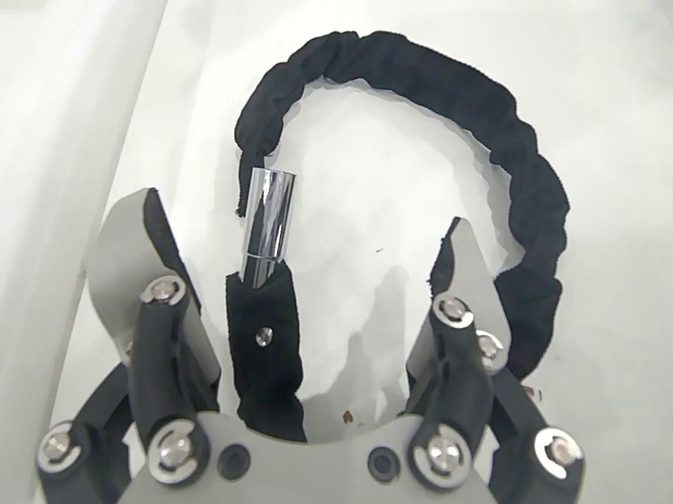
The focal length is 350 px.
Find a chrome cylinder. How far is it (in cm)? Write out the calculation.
Location: (270, 186)
Edges: (258, 287), (273, 170)
Size in pixels = √((273 - 258)² + (287 - 170)²) = 118 px
Physical size ≈ 4.5 cm
Distance from the camera = focal length × physical size / size in pixels = 350 × 4.5 / 118 = 13.3 cm
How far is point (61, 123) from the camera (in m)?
0.149
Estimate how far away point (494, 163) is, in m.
0.192
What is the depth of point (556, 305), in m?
0.152
